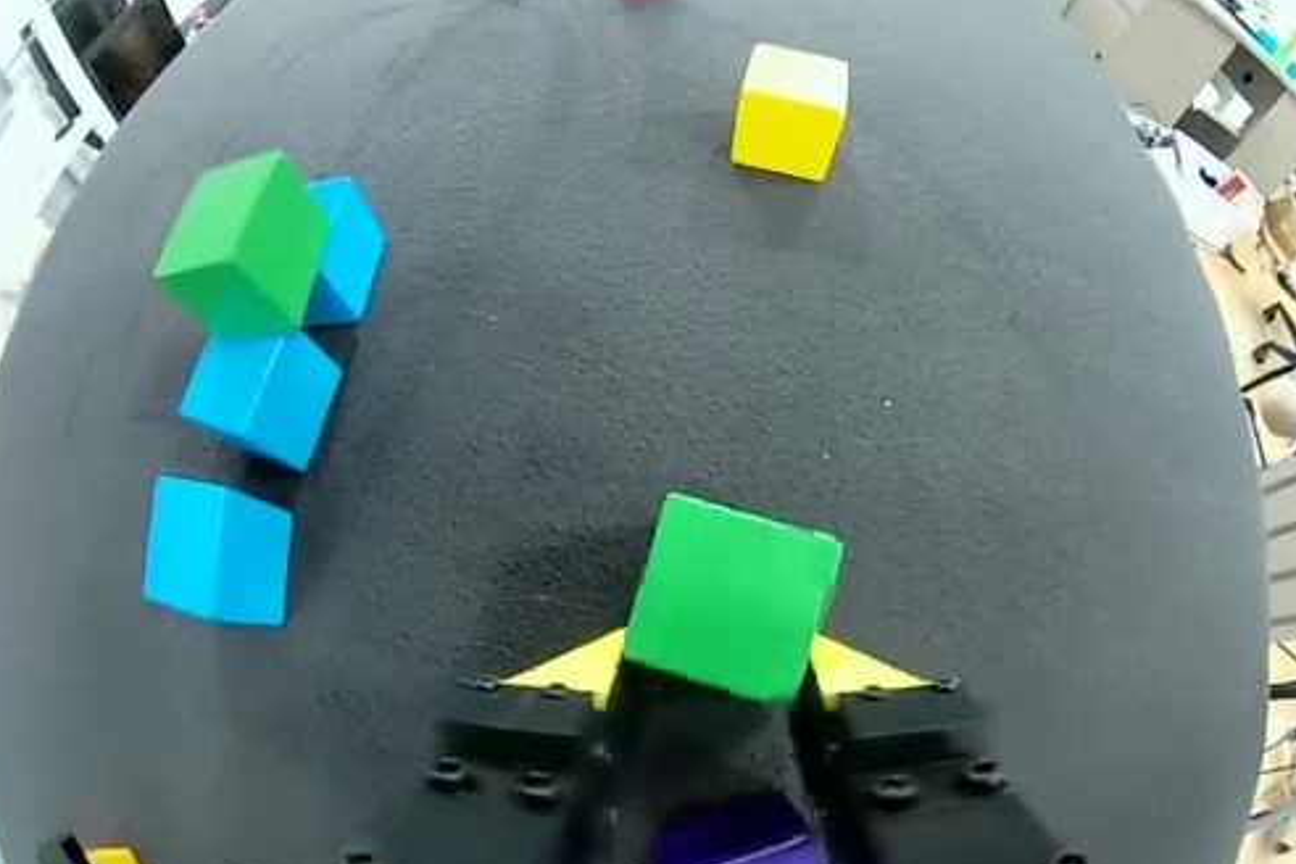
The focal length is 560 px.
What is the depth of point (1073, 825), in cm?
10.1
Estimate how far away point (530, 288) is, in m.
0.141
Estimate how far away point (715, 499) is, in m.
0.127
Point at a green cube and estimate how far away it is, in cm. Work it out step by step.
Location: (730, 594)
Edge pixels: (644, 574), (818, 626)
Span in pixels = sqrt((818 - 644)^2 + (626 - 574)^2) = 182 px
Actual span ≈ 3.1 cm
Depth = focal length * actual span / span in pixels = 560 * 3.1 / 182 = 9.5 cm
